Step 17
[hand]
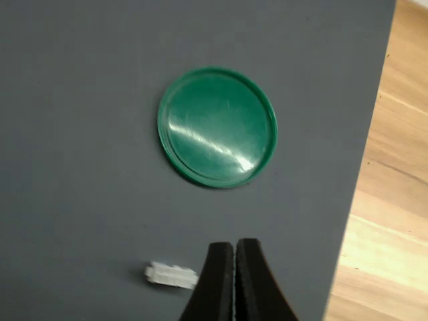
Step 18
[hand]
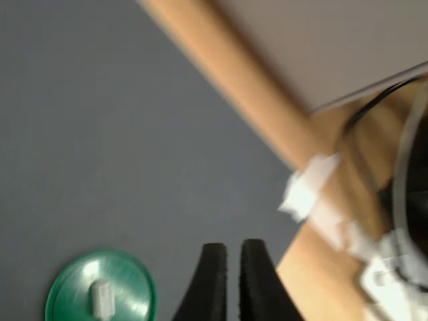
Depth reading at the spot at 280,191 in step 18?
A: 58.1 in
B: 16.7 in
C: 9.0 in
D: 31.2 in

B

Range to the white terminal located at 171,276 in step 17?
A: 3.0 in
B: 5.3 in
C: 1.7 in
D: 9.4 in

D

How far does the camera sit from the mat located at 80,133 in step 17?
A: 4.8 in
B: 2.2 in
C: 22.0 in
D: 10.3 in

D

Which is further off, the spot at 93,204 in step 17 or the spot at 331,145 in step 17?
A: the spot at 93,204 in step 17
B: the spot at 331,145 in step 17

B

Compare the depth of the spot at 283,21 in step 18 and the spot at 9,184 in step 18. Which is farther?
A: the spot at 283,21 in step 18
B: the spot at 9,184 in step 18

A

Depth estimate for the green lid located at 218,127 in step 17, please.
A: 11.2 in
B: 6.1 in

A

